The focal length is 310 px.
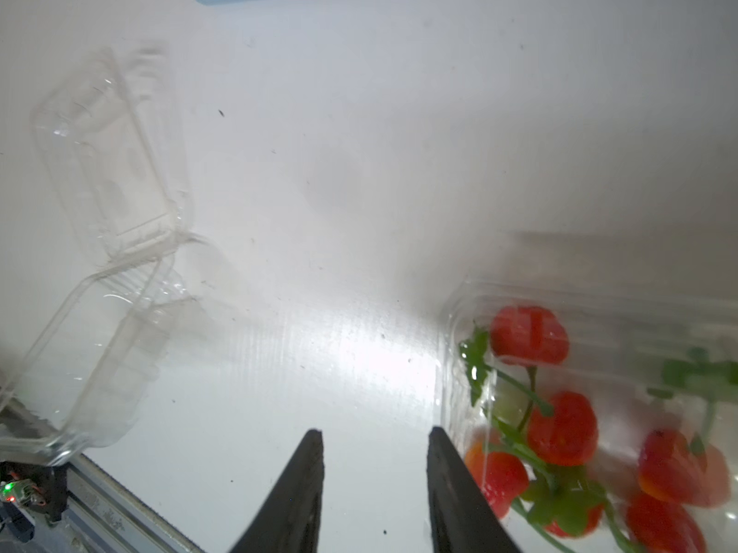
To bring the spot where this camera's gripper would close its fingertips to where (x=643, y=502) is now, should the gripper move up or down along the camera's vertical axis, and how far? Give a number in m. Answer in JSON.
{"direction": "down", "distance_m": 0.023}

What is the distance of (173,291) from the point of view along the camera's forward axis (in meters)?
0.199

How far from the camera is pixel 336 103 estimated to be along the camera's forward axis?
5.76 inches

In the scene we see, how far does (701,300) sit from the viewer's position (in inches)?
4.27

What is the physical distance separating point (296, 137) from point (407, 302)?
0.310 feet

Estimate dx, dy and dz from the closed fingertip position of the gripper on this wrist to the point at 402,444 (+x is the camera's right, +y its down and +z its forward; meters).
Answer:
(0.018, 0.028, 0.059)

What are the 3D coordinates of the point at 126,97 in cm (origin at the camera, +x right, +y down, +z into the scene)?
(-15.6, -10.7, 19.4)

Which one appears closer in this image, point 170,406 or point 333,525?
point 333,525

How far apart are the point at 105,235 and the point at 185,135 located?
101mm

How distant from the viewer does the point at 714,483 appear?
0.104 meters

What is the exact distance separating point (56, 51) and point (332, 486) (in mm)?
330

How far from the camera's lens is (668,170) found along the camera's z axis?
108 millimetres

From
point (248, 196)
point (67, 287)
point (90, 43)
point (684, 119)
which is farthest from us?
point (67, 287)

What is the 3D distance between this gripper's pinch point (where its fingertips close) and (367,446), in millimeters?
73

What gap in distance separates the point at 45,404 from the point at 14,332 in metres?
0.069

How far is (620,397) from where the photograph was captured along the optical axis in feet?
0.375

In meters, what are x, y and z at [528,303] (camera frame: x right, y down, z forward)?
(0.065, 0.010, 0.127)

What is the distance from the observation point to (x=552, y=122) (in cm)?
11.8

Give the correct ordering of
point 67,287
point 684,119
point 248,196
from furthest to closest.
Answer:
point 67,287 → point 248,196 → point 684,119

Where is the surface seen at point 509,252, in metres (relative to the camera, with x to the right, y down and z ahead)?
(0.057, -0.009, 0.128)

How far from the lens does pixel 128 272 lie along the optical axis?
213 mm

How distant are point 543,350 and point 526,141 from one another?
0.075 m

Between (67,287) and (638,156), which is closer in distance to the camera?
(638,156)

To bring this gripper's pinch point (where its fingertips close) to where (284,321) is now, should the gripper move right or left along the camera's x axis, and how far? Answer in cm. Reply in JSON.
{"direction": "left", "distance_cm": 4.6}

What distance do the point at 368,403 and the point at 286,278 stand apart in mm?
75

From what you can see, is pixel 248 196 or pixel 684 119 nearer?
pixel 684 119

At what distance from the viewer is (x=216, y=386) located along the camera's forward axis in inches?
7.68
